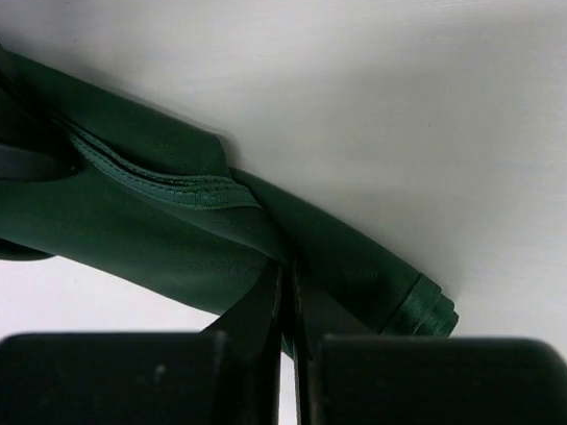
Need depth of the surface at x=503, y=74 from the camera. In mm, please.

91 mm

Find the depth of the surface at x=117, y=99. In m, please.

0.147 m

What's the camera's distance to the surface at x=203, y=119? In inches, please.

5.3 in

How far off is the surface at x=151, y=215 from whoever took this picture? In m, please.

0.156 m

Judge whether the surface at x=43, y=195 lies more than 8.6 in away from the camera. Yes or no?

no

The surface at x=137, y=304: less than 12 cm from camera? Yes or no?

no

